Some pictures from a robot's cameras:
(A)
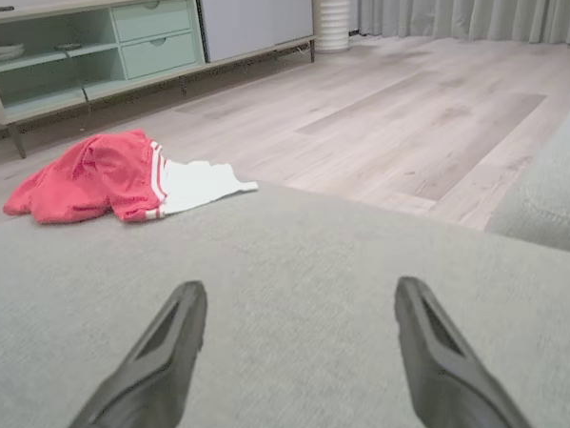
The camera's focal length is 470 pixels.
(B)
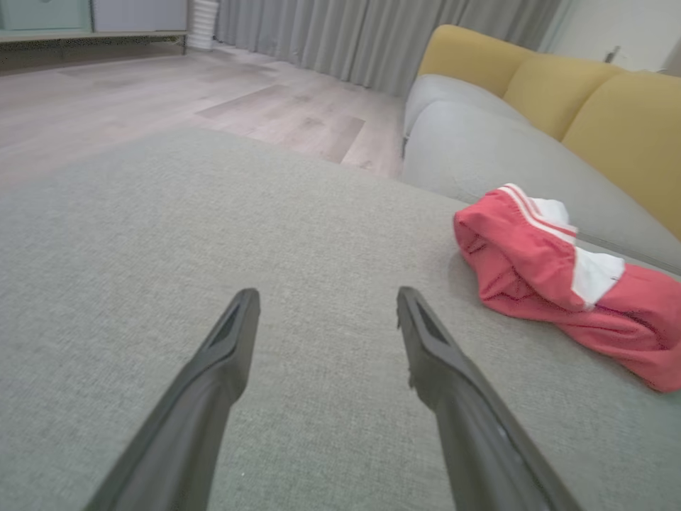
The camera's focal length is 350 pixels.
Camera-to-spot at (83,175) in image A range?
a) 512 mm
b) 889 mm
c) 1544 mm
a
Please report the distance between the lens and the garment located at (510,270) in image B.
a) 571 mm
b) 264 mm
b
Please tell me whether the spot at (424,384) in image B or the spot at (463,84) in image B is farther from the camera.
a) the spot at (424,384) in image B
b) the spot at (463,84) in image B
b
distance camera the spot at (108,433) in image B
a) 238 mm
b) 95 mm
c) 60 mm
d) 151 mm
d
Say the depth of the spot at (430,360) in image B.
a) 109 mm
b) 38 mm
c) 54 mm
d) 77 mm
d
